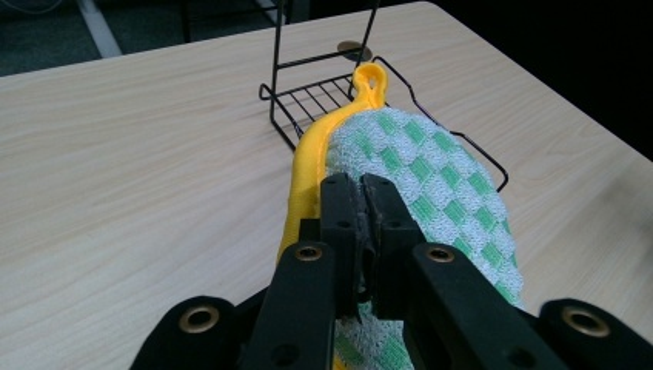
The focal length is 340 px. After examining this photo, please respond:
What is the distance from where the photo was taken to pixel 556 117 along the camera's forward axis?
0.458 metres

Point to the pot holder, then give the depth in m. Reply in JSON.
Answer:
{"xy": [431, 176], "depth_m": 0.141}

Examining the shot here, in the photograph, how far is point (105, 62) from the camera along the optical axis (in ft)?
1.167

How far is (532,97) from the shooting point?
0.477m

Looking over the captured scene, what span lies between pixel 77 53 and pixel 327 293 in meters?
1.623

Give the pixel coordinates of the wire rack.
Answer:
(324, 96)

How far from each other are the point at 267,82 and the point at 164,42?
1289mm

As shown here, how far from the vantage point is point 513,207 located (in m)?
0.347

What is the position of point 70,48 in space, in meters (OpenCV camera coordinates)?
(-0.986, -0.525, 1.274)

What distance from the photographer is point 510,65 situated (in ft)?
1.700

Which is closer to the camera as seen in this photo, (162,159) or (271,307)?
(271,307)

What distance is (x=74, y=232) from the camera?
0.248 m

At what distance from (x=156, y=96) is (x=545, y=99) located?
20.20 inches

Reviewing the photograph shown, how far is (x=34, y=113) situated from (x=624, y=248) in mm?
589

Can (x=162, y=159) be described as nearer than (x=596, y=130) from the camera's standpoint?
Yes

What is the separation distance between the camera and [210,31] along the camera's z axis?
4.927 ft

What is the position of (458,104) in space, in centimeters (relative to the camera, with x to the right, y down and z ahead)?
(17.1, -10.5, 43.3)

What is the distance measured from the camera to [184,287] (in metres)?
0.240

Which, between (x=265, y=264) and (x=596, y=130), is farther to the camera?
(x=596, y=130)
